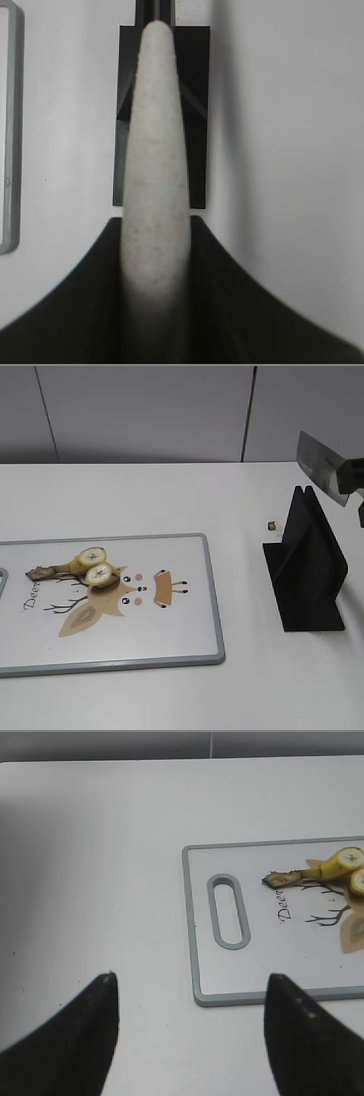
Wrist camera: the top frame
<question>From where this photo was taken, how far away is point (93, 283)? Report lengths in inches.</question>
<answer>around 3.2 in</answer>
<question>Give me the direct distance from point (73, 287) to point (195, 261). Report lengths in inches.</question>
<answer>around 1.3 in</answer>
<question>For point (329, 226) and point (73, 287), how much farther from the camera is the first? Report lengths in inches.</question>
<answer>around 9.2 in</answer>
